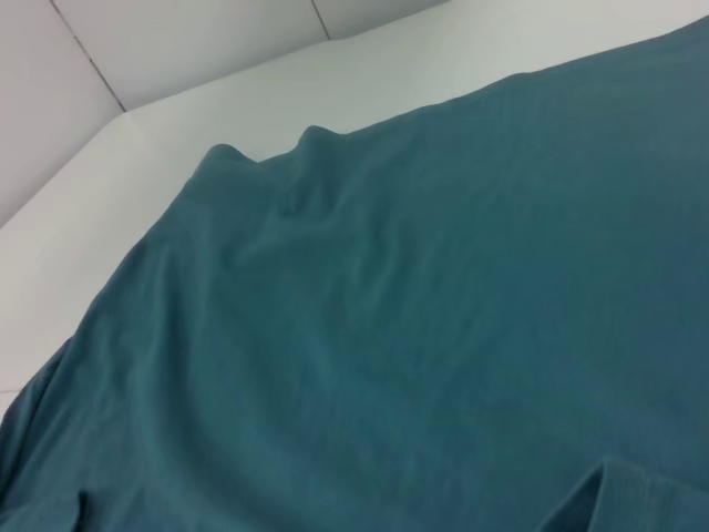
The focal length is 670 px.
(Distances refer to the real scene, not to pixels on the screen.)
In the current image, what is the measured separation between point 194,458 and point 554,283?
214 mm

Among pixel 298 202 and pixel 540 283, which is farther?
pixel 298 202

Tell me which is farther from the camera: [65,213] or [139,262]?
[65,213]

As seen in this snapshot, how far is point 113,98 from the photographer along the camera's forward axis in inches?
40.85

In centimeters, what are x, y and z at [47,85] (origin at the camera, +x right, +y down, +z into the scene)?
(-43.9, -25.7, 94.9)

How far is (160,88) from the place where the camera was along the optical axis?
1005 millimetres

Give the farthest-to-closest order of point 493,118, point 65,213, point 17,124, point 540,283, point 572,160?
point 17,124
point 65,213
point 493,118
point 572,160
point 540,283

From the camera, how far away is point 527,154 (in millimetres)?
464

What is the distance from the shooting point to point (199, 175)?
0.65 meters

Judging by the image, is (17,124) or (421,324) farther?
(17,124)

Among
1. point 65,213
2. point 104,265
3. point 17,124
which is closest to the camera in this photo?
point 104,265

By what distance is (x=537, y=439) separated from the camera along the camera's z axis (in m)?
0.28

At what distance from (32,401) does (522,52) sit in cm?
48.4

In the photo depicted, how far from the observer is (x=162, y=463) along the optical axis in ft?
1.21

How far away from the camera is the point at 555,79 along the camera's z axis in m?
0.53

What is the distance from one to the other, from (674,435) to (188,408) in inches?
10.36

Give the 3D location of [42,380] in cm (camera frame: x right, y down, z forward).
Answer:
(-22.8, 8.0, 48.5)

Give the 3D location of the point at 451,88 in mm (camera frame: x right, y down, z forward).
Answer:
(82, -164, 608)

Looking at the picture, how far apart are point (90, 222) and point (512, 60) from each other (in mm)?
473

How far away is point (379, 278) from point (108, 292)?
0.26m

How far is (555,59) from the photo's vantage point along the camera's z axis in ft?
1.84

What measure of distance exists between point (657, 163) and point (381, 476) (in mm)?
243

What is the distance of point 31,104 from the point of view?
929 millimetres
